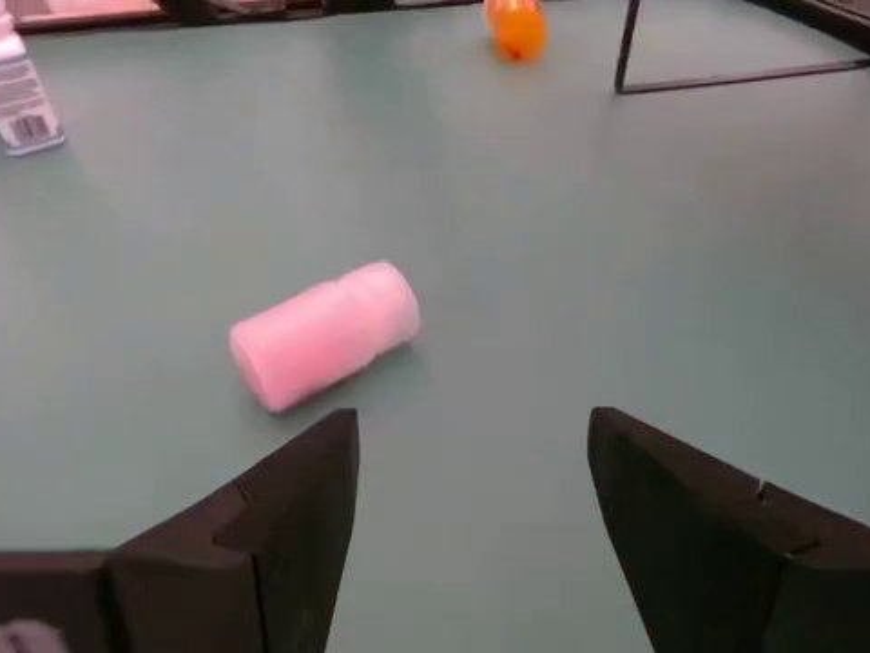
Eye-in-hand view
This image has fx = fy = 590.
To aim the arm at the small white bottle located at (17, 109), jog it 0.255 metres left and 0.057 metres up.
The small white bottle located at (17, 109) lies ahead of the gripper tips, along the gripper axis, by 0.284 metres.
